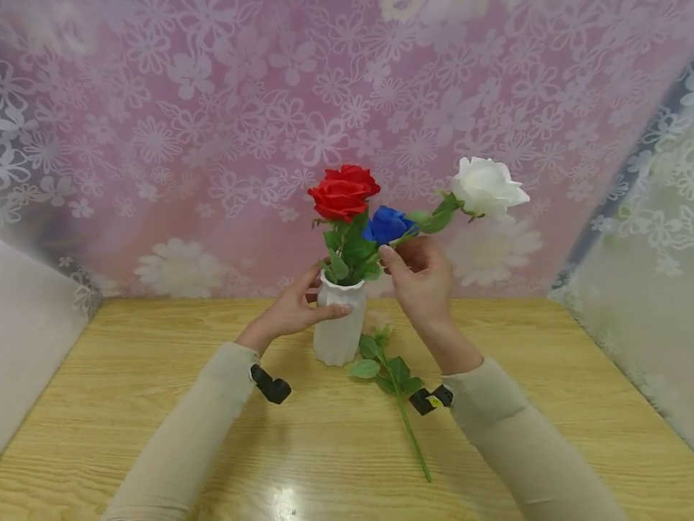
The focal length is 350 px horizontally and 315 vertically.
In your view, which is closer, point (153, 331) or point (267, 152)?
point (267, 152)

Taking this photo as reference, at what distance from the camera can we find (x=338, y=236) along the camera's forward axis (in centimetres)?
49.3

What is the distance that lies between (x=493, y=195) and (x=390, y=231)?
140mm

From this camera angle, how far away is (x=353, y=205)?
438mm

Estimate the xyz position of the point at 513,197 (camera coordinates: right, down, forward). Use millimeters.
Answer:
(164, -70, 376)

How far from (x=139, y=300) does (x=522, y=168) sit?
79.2 cm

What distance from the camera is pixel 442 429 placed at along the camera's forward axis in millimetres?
546

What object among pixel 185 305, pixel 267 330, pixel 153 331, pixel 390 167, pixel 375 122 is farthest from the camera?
pixel 185 305

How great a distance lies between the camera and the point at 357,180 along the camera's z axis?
18.79 inches

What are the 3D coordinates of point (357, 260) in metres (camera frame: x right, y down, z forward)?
(0.015, 0.000, 0.519)

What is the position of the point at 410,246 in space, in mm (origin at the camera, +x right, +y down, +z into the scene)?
(80, -19, 459)

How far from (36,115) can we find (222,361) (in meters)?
0.44

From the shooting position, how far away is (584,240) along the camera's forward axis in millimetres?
737

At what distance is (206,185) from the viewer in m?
0.56

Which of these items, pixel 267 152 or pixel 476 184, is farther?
pixel 267 152

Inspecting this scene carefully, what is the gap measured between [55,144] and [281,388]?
49.9 centimetres

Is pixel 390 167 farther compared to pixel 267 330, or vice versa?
pixel 390 167

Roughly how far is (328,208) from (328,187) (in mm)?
36

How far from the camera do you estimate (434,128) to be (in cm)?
53.9

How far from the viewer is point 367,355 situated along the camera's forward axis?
0.63 metres

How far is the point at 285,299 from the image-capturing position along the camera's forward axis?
1.590 feet

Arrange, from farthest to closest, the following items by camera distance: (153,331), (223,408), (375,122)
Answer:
(153,331)
(375,122)
(223,408)

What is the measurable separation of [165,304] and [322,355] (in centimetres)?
37.7
